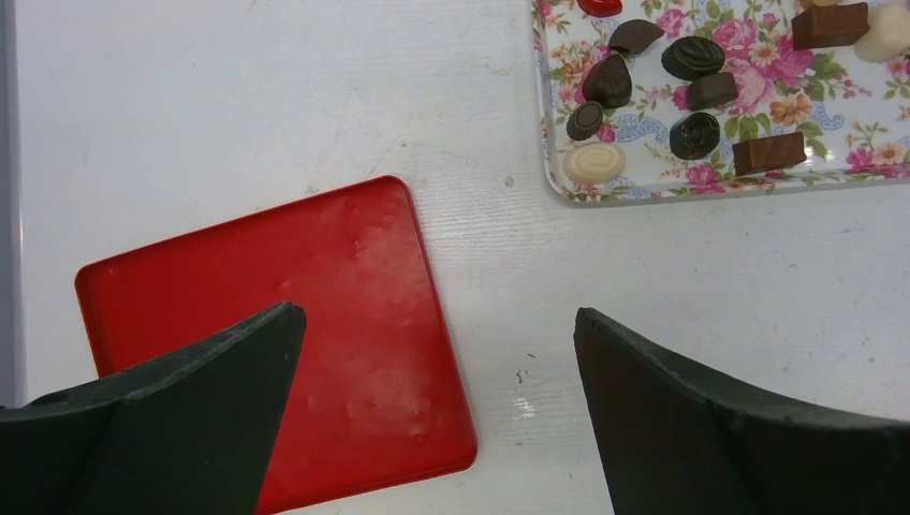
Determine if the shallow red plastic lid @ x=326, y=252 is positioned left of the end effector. yes
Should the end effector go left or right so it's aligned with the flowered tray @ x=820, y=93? right
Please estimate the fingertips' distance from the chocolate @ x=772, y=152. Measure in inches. 10.0
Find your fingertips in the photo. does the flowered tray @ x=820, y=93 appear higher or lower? higher
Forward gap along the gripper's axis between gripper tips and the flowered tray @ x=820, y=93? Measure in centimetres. 18.8
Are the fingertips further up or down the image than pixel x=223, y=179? down
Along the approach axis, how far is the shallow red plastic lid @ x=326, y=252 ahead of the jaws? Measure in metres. 0.127
